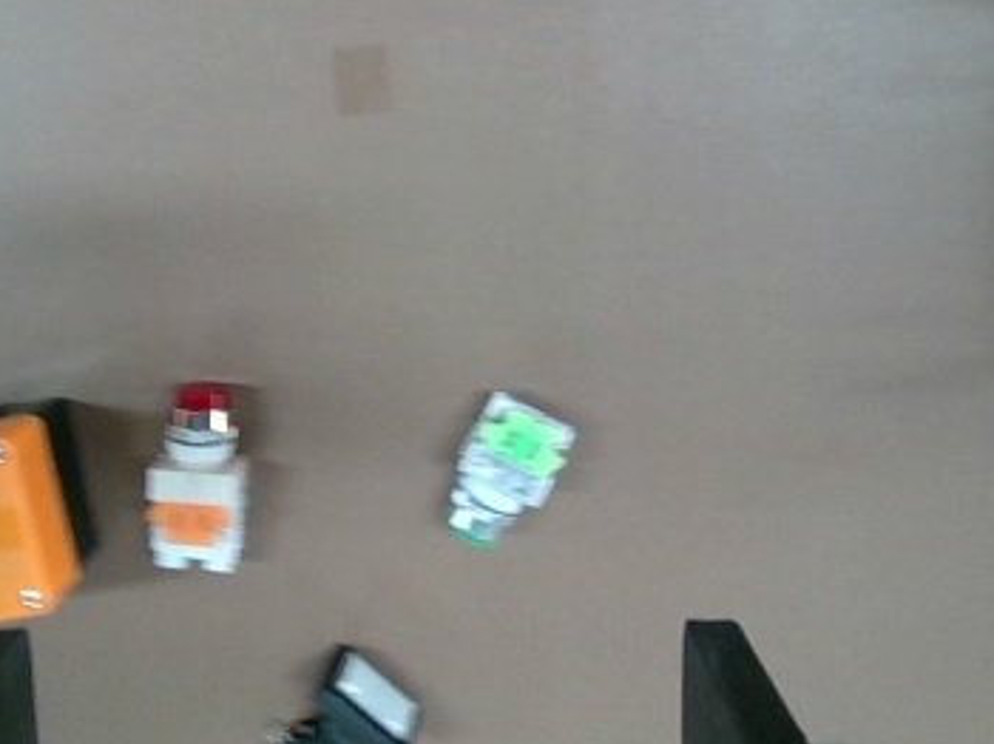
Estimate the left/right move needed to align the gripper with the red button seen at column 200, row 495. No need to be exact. left 9 cm
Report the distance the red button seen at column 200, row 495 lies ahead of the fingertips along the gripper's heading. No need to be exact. 31 cm
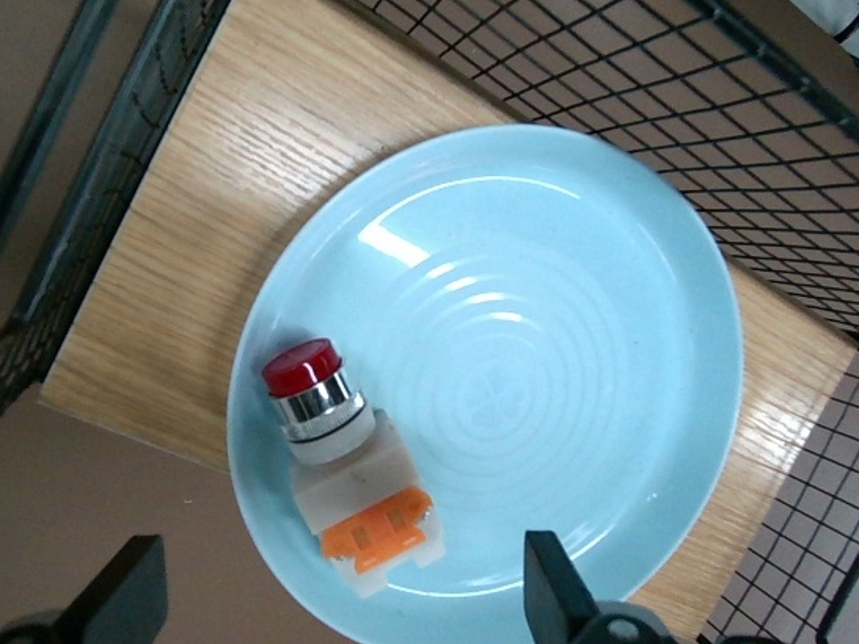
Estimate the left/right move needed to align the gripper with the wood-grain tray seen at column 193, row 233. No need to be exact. left 5 cm
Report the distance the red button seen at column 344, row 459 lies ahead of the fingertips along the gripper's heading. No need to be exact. 2 cm
